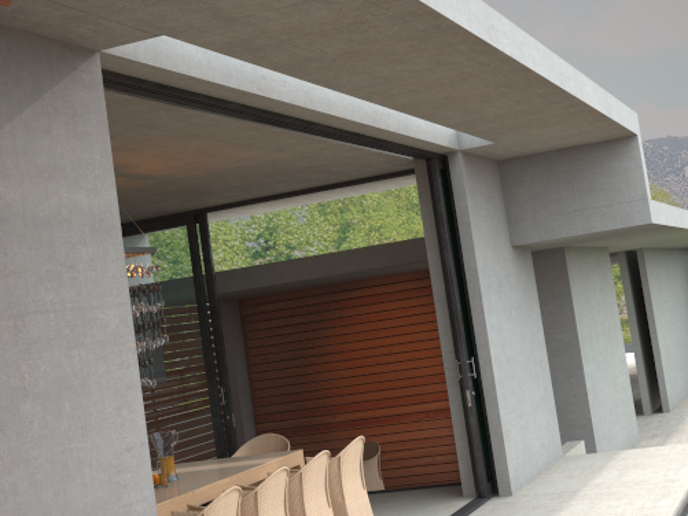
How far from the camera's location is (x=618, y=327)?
18.1 metres

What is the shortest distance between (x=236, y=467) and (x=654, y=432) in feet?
35.2

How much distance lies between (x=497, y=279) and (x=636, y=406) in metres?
12.6

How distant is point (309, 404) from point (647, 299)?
7.76m

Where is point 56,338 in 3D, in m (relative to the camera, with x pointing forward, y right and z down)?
(5.23, -1.21, 0.34)

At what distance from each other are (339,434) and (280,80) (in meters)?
9.69

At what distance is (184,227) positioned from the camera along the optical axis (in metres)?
13.5

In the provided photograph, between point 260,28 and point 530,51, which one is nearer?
point 260,28

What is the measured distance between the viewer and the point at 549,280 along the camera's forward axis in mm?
15368

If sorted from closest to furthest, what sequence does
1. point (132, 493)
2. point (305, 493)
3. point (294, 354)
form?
point (132, 493) < point (305, 493) < point (294, 354)

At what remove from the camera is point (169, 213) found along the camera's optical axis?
1340 centimetres

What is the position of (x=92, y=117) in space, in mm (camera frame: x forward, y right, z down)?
(5731, -1172, -662)

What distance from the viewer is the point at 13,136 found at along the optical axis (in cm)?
515

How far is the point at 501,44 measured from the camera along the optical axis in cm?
717

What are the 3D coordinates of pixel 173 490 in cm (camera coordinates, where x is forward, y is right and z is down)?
(905, -123, 169)

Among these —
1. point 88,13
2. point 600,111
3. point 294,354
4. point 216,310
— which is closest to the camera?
point 88,13

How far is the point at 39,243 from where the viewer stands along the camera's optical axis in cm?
522

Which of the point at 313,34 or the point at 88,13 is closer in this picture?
the point at 88,13

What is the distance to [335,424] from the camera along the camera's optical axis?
55.2ft

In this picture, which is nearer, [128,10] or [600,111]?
[128,10]

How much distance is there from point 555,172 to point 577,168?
0.78ft

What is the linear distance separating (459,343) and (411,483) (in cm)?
556

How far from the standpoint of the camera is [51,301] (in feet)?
17.2
